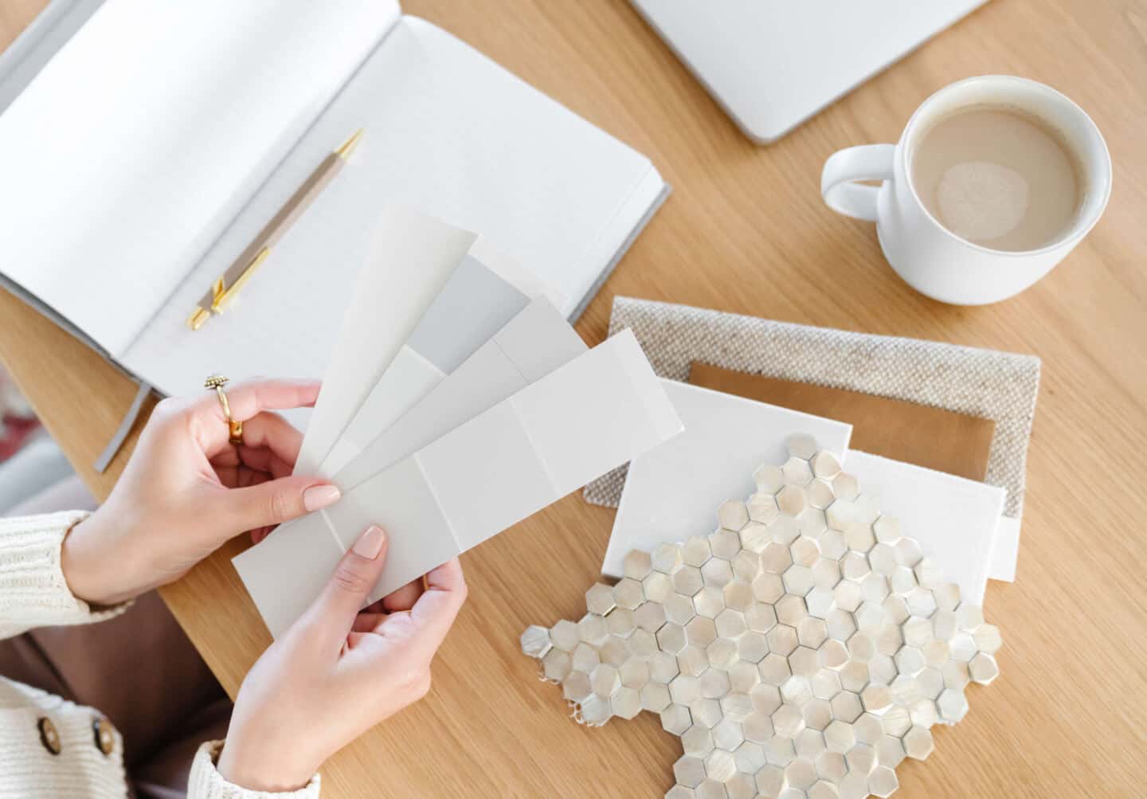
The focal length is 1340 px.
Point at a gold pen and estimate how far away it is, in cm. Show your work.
Position in the image: (270, 236)
Edges: (192, 328), (362, 128)
Size in the image = sqrt((362 - 192)**2 + (328 - 128)**2) = 262 px
Physical size ~ 12.8 cm
Distance = focal length * physical size / size in the image = 1340 * 12.8 / 262 = 65.5 cm
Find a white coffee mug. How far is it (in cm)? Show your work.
Position in the image: (930, 237)
Edges: (834, 210), (1107, 154)
Size in the image = sqrt((1107 - 834)**2 + (210 - 154)**2) = 279 px
Physical size ~ 12.4 cm
Distance = focal length * physical size / size in the image = 1340 * 12.4 / 279 = 59.6 cm
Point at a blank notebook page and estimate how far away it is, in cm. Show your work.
Position in the image: (427, 167)
Edges: (129, 355), (583, 122)
Size in the image = sqrt((583 - 129)**2 + (355 - 122)**2) = 510 px
Physical size ~ 25.2 cm
Distance = focal length * physical size / size in the image = 1340 * 25.2 / 510 = 66.2 cm
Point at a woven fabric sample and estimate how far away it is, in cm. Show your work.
Position in the image: (843, 370)
Edges: (609, 331), (1032, 404)
Size in the image = sqrt((1032 - 609)**2 + (404 - 331)**2) = 429 px
Physical size ~ 20.5 cm
Distance = focal length * physical size / size in the image = 1340 * 20.5 / 429 = 64.0 cm
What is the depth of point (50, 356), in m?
0.663
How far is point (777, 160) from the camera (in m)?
0.669
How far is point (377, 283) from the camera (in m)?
0.589
